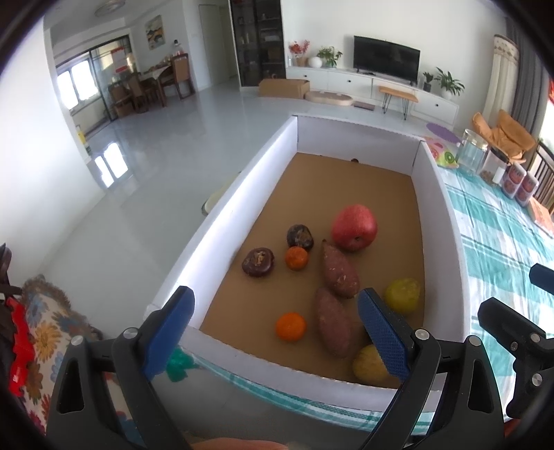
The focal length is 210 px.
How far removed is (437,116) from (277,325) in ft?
9.806

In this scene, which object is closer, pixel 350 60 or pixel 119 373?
pixel 119 373

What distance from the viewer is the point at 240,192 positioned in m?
0.276

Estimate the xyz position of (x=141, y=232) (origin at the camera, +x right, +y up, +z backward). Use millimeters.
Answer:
(-844, -19, -1173)

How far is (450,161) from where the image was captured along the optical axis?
43.3cm

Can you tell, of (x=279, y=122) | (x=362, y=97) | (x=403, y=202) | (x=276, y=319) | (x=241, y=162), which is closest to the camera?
(x=276, y=319)

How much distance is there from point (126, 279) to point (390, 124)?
2574mm

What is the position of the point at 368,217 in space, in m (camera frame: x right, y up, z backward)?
(0.127, 0.016, -0.269)

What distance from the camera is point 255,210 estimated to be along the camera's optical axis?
1.138 feet

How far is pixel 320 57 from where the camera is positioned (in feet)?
6.855

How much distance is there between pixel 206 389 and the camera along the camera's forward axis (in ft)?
2.109

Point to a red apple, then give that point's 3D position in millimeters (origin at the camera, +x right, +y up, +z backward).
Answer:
[354, 227], at (105, 3, -269)

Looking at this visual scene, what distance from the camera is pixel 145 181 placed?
1513mm

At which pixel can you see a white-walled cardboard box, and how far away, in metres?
[436,194], 0.269 metres

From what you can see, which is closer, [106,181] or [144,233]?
[144,233]

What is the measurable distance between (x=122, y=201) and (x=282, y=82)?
7.371 feet

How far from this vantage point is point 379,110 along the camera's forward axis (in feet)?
6.778

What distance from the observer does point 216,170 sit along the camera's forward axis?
148.4 centimetres

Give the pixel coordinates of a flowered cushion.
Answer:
(42,332)

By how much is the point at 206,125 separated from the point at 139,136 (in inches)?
40.58
